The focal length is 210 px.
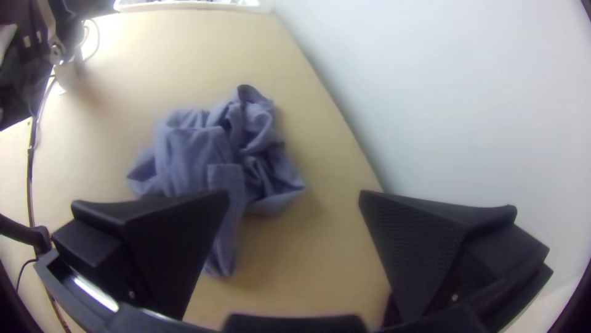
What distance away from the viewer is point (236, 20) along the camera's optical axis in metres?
0.597

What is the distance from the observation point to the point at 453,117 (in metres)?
0.476

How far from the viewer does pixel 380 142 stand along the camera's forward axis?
0.690 metres

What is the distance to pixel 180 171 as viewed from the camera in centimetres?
24.1

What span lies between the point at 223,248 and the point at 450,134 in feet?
2.014

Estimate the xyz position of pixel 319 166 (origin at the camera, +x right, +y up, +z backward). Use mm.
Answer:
(49, -53, -452)

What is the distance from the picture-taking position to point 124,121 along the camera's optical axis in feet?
0.939

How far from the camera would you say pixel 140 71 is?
1.140ft

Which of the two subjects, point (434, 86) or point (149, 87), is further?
point (434, 86)

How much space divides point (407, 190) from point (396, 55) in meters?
0.446

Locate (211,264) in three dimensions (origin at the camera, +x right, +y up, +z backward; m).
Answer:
(-0.114, -0.166, -0.235)

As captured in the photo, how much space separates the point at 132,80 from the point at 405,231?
48.9 cm

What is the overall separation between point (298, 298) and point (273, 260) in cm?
8.4

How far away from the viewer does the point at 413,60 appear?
0.542 m

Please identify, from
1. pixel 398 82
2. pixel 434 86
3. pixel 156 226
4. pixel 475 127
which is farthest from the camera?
pixel 398 82

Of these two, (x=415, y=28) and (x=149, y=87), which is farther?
(x=415, y=28)

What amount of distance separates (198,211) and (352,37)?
79.1cm

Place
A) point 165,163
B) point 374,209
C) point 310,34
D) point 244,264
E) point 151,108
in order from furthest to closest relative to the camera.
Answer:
point 310,34 → point 151,108 → point 244,264 → point 165,163 → point 374,209

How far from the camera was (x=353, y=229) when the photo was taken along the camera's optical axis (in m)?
0.409

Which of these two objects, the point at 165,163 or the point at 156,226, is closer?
the point at 156,226

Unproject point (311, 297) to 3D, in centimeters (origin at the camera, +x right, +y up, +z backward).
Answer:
(2.6, -27.1, -29.4)

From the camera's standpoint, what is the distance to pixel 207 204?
79 mm

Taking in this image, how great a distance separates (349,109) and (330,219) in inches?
19.14
